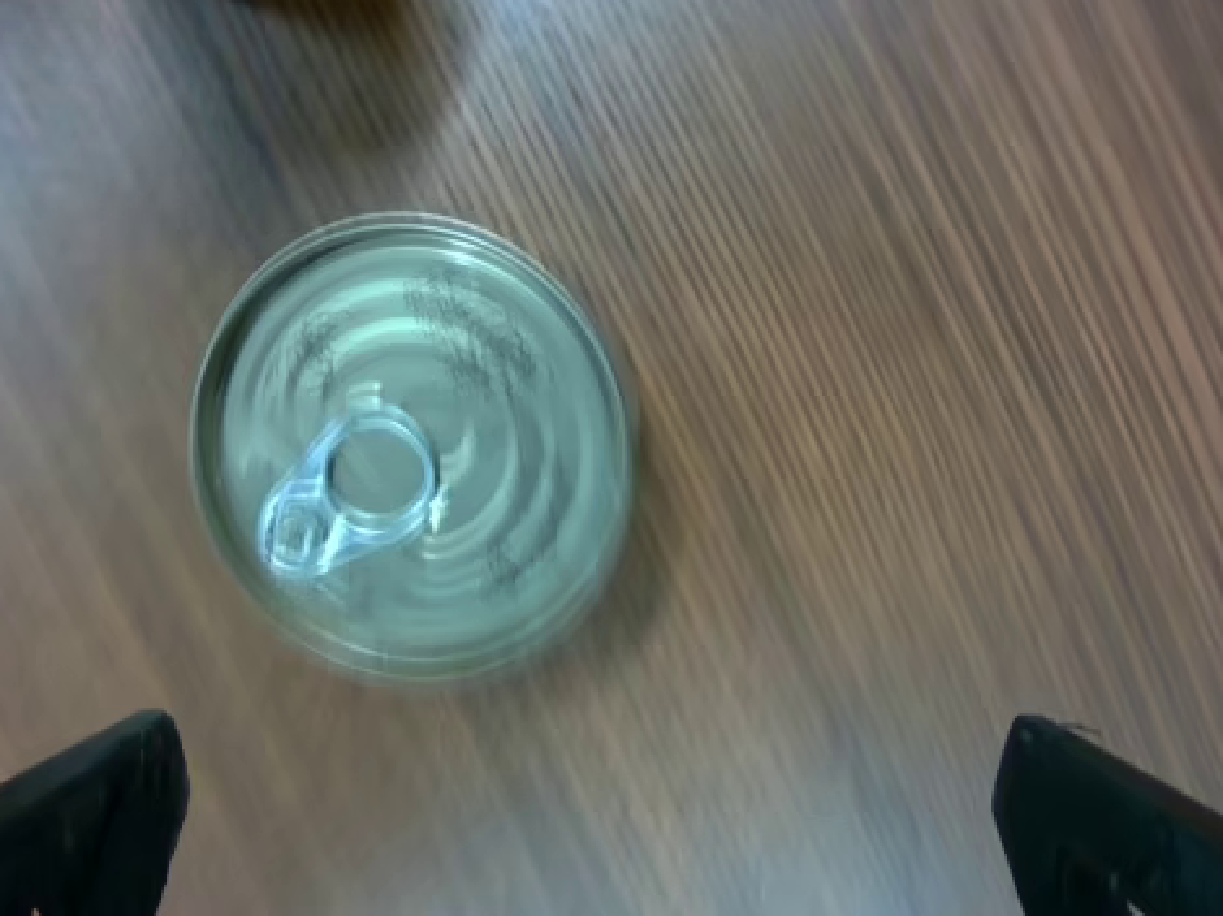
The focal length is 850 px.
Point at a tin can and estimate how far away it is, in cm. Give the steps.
Position in the image: (409, 433)
Opposite edges: (191, 448), (631, 448)
Size in pixels = 631 − 191 = 440 px
Real size ≈ 7.7 cm
Distance from the camera = focal length × real size ÷ size in pixels = 850 × 7.7 ÷ 440 = 14.9 cm
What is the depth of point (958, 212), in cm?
15.6
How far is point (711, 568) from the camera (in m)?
0.170
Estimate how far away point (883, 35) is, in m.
0.153
